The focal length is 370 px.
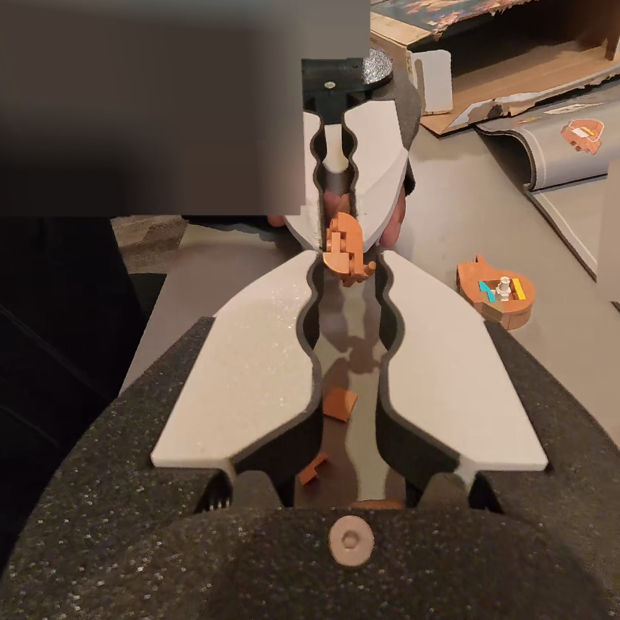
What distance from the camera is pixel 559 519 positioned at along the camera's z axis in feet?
0.179

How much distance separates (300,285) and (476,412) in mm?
57

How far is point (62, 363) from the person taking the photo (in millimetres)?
226

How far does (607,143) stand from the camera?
9.09 inches

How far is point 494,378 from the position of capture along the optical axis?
7.6 cm

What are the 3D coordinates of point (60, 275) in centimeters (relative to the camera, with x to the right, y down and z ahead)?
(-14.6, -2.2, 24.1)

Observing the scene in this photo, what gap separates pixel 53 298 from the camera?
0.760 ft

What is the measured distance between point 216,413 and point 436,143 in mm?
373

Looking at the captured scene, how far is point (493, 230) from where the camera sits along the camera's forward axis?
0.254m

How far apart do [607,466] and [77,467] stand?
8.8 centimetres

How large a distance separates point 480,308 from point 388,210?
3.61 inches

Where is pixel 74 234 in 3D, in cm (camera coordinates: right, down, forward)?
(-15.2, -5.1, 26.2)

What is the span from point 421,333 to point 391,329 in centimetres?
1.2

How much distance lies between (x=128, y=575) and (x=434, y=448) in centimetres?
4.7

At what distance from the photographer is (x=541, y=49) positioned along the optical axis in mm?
444

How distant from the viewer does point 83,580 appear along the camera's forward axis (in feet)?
0.180

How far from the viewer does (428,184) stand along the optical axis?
0.315m

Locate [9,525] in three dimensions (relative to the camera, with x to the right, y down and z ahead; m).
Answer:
(-0.130, 0.094, 0.190)
